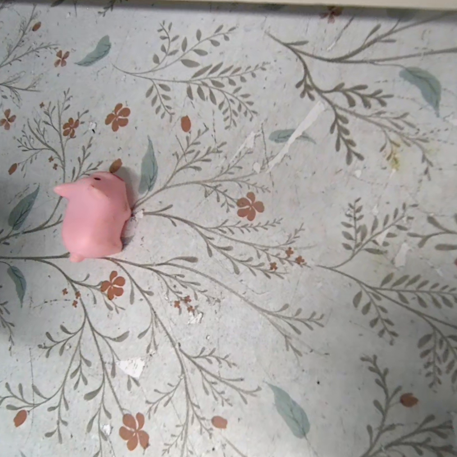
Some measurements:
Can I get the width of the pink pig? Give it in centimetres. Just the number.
3.4
